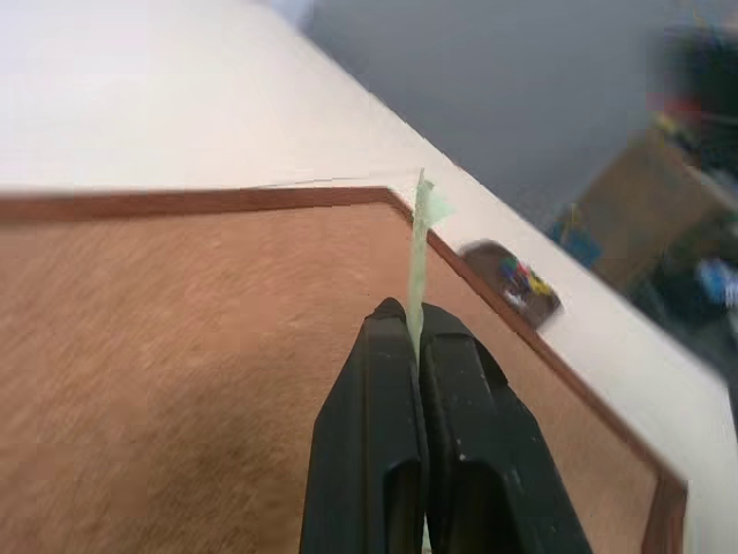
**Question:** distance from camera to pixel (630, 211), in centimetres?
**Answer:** It's roughly 84.7 cm from the lens.

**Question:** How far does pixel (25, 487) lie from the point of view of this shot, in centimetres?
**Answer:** Approximately 11.5 cm.

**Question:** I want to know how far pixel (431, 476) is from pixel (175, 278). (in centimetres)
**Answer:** 16.1 cm or so.

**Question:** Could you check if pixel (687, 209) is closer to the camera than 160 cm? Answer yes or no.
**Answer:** Yes.

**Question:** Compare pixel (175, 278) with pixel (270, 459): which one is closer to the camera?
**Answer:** It looks like pixel (270, 459) is nearer.

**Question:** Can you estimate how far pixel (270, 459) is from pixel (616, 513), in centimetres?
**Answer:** My estimate is 19.1 cm.

